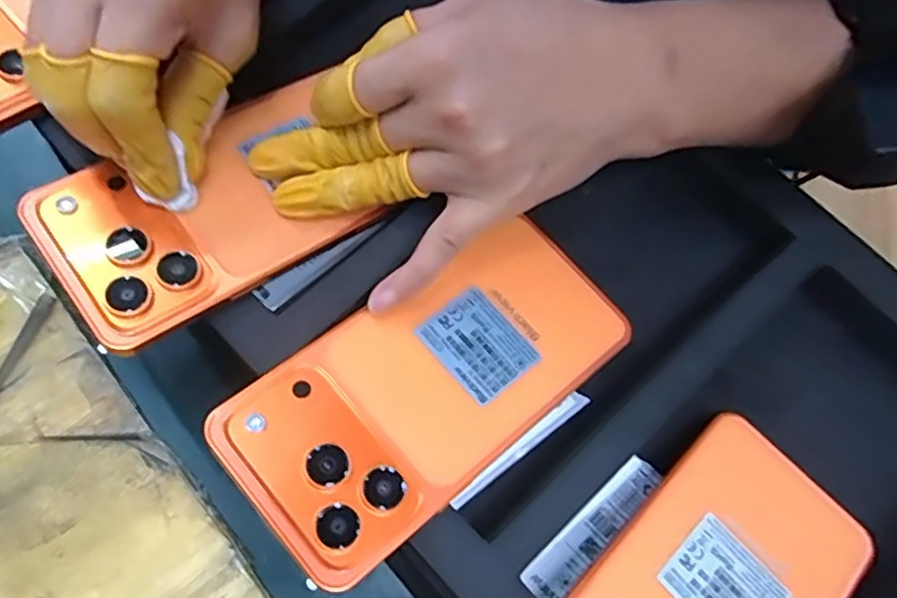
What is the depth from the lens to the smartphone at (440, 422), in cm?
24.0
